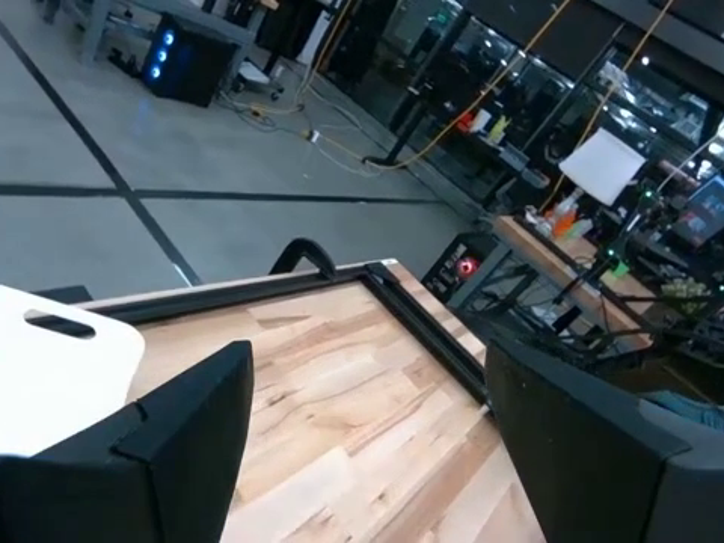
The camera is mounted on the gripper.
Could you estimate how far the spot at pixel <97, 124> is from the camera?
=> 2.56 metres
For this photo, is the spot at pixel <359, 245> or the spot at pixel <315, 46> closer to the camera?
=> the spot at pixel <359, 245>
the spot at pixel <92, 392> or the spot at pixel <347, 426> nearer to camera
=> the spot at pixel <92, 392>
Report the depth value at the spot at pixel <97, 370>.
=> 0.38 metres
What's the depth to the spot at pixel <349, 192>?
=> 3.99 metres
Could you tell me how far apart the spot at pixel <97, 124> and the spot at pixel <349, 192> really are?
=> 1.97 metres
